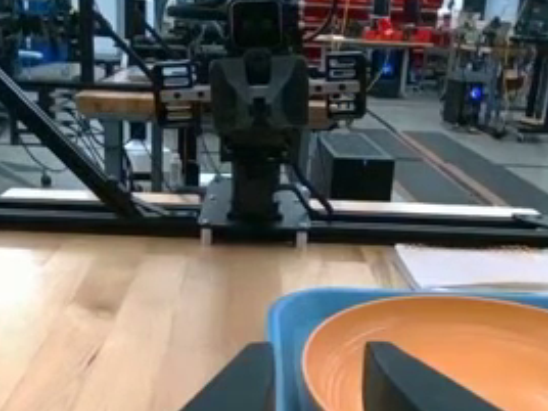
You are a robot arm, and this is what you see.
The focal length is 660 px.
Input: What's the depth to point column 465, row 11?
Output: 555.2 cm from the camera.
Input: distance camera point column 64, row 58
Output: Depth: 278.9 cm.
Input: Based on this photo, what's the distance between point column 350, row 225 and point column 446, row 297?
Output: They're about 26.0 cm apart.
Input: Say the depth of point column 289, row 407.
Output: About 41.1 cm.
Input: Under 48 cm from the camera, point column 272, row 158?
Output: No
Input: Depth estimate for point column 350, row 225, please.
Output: It's about 78.3 cm away.
